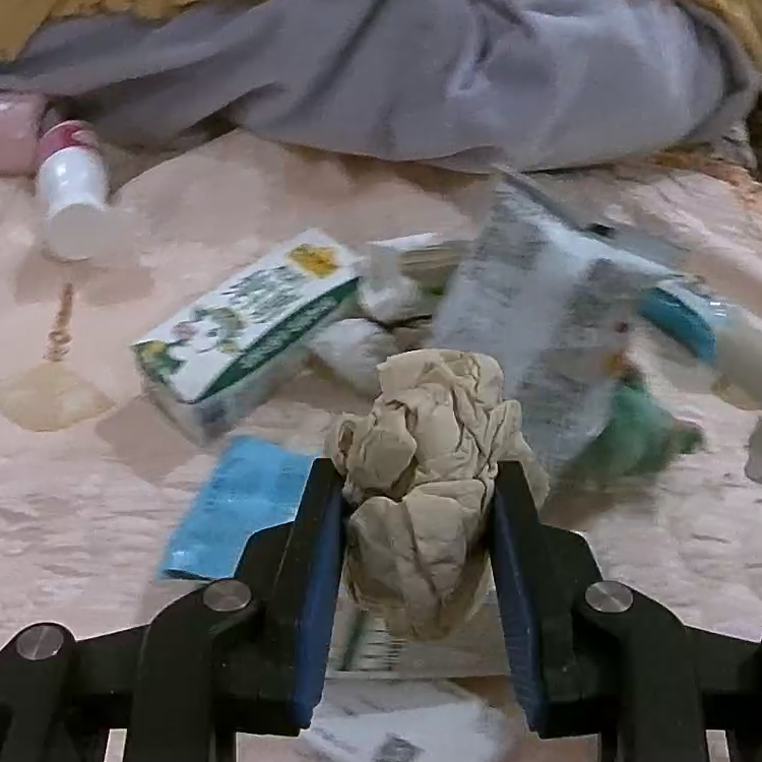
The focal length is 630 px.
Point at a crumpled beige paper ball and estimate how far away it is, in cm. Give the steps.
Position in the image: (425, 471)
Edges: (338, 428), (486, 524)
Size in pixels = √((486 − 338)² + (524 − 428)²) = 176 px
Real size ≈ 3.2 cm
Depth = focal length × real size ÷ size in pixels = 630 × 3.2 ÷ 176 = 11.5 cm
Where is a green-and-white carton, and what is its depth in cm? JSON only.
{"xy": [252, 329], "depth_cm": 27.4}
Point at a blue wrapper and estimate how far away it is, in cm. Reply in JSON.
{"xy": [247, 502], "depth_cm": 22.0}
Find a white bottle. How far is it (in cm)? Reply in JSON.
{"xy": [74, 192], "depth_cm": 31.5}
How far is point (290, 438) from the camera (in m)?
0.28
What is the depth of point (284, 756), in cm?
17.7
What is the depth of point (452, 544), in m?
0.10
